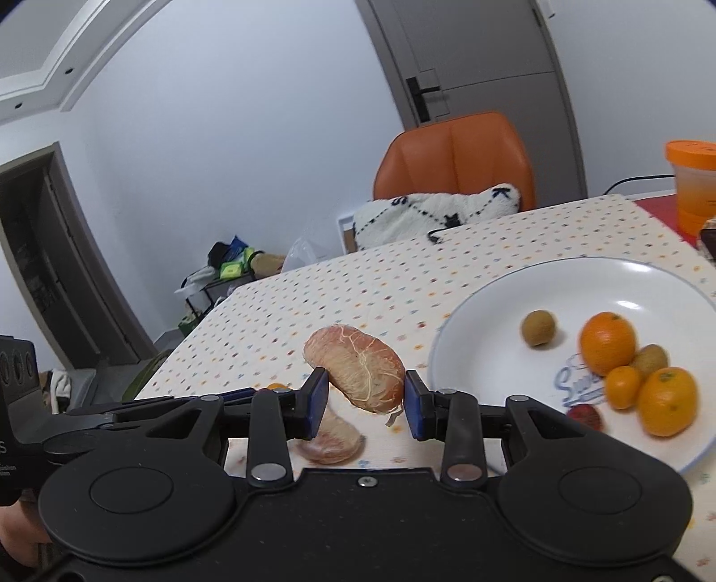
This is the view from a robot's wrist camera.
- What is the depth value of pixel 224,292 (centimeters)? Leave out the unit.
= 200
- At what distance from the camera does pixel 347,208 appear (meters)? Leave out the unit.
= 1.79
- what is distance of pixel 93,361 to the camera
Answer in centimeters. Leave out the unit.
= 263
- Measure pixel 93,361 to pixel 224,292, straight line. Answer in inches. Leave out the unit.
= 89
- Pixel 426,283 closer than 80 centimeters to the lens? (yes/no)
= yes
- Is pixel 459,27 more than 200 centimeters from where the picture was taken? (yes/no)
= no
